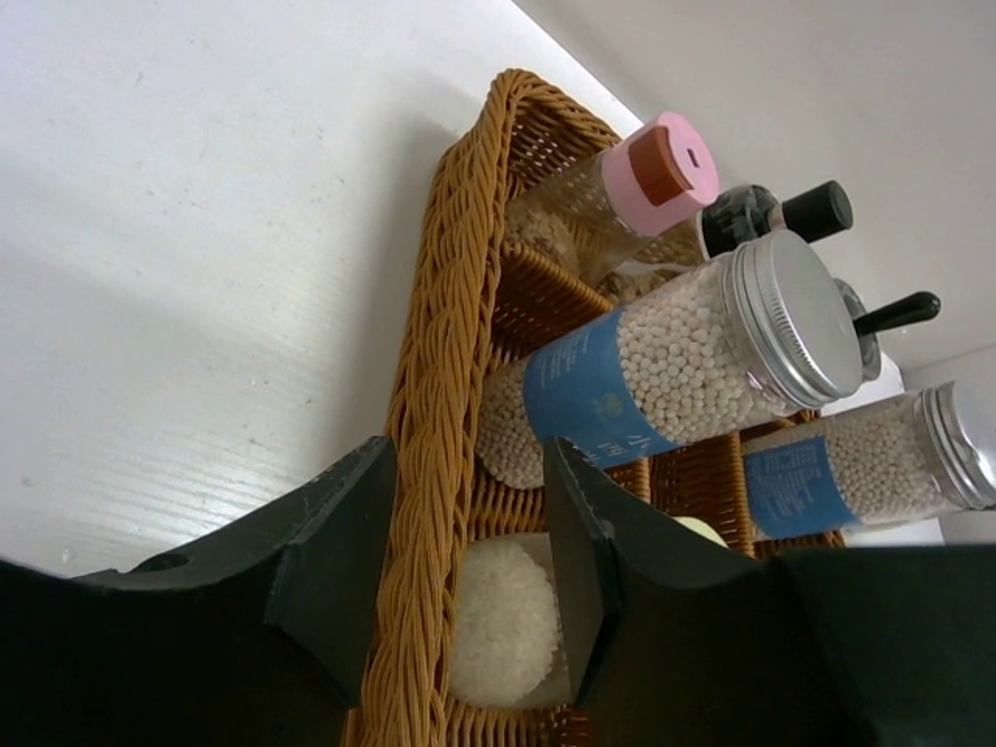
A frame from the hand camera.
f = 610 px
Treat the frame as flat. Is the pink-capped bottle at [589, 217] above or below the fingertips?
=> In the frame, the pink-capped bottle at [589, 217] is above the fingertips.
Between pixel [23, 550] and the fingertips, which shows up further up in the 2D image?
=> In the 2D image, the fingertips appear further up.
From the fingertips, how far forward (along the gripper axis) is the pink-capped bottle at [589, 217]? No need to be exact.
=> 0.16 m ahead.
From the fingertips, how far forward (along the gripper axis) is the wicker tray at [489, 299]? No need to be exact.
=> 0.09 m ahead.
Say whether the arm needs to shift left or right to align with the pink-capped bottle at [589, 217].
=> That's right.
